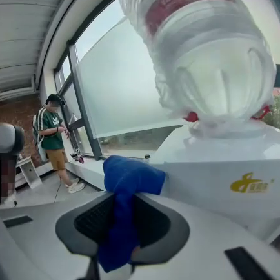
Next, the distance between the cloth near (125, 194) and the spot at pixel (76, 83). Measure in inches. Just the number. 69.0
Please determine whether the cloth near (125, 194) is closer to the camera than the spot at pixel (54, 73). yes
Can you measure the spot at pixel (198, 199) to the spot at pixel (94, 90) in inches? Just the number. 58.3
